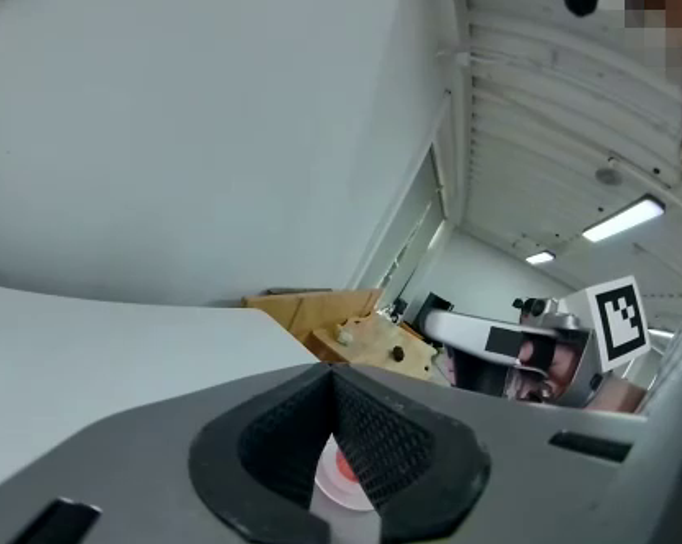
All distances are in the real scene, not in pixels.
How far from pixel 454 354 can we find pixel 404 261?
3740 millimetres

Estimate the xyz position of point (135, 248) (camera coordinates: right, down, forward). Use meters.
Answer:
(-0.493, -0.047, 0.481)

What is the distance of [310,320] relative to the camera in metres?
1.375

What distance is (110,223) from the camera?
407 mm

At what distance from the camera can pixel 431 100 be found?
55.22 inches

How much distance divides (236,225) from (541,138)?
246.1cm

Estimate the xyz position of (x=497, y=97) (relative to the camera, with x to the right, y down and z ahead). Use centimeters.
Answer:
(128.1, -134.9, 152.3)

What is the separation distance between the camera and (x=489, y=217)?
13.577ft

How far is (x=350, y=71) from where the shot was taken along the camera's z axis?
0.725 meters

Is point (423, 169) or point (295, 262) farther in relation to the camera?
point (423, 169)

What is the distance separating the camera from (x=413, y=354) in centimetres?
202.5

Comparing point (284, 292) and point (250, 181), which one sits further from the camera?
point (284, 292)

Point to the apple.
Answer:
(345, 469)

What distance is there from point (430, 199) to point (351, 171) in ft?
8.382

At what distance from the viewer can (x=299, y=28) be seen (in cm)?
48.5

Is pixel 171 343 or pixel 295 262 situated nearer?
pixel 171 343

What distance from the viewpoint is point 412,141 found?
57.67 inches

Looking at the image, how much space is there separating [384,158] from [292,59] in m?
0.816
